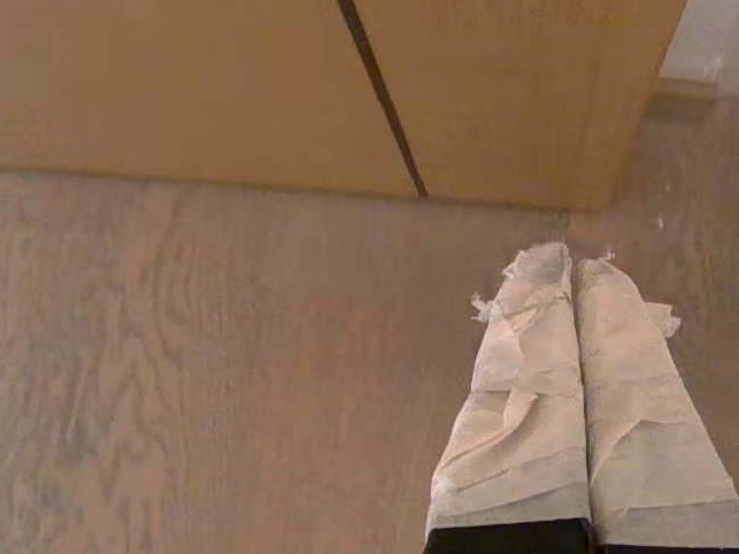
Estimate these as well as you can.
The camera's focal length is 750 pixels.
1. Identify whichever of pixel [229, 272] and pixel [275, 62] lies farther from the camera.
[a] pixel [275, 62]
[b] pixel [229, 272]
[b] pixel [229, 272]
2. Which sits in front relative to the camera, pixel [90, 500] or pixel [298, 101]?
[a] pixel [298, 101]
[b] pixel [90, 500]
[a] pixel [298, 101]
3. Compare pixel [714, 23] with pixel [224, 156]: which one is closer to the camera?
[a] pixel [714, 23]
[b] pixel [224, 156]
[a] pixel [714, 23]
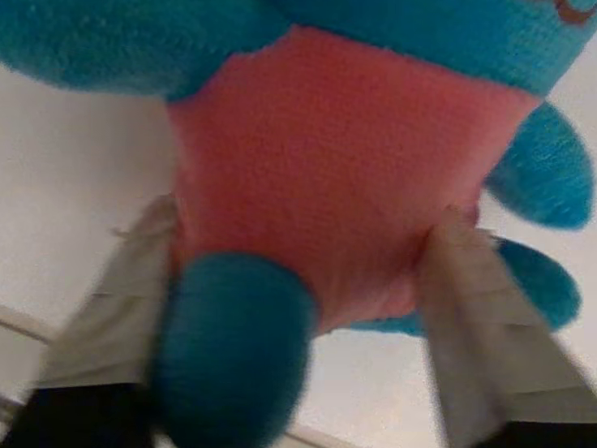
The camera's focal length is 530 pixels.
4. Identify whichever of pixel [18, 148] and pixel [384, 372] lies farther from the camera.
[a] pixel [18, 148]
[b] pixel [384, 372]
[b] pixel [384, 372]
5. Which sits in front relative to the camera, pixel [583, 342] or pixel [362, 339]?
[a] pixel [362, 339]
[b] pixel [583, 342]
[a] pixel [362, 339]
